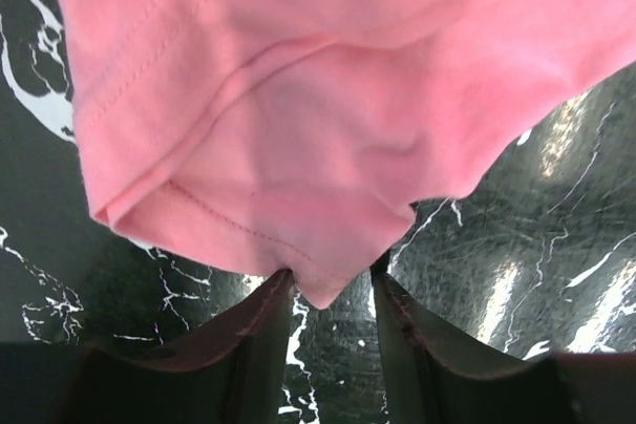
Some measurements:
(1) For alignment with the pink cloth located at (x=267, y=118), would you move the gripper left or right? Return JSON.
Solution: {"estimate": "left"}
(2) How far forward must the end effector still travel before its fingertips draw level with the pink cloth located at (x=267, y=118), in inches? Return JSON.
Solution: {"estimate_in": 0.5}
